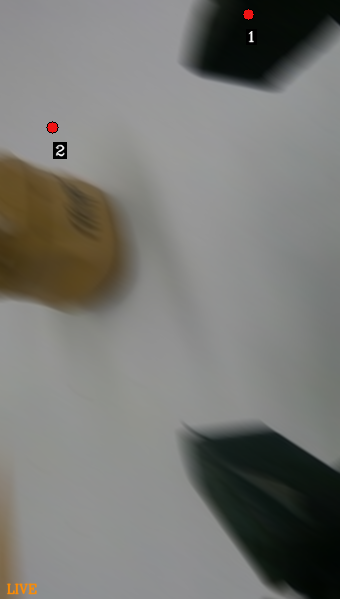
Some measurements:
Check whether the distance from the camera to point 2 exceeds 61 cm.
no
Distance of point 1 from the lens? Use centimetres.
Around 7.3 cm.
